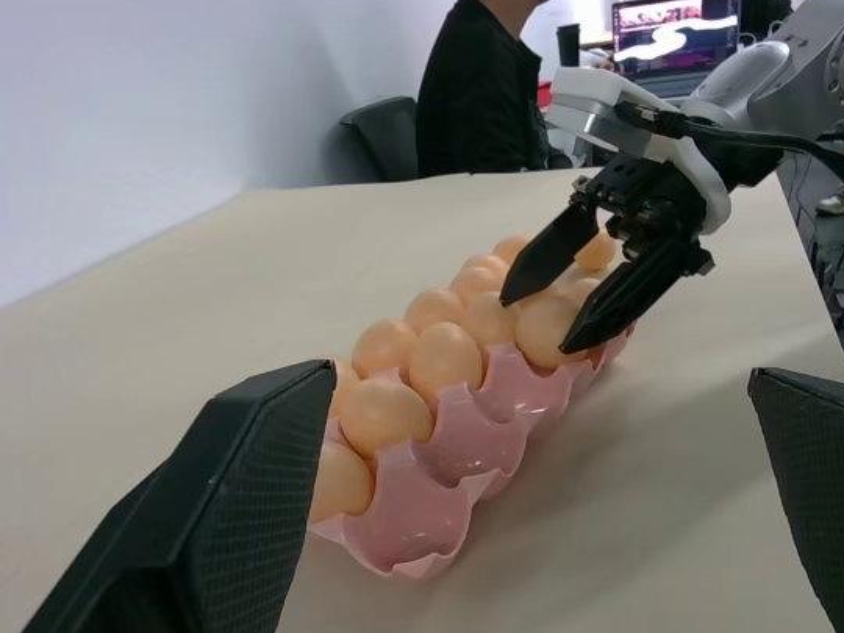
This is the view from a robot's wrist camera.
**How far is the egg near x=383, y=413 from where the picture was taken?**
The camera is 24.3 cm from the egg near x=383, y=413.

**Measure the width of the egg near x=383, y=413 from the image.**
Probably around 3.4 cm.

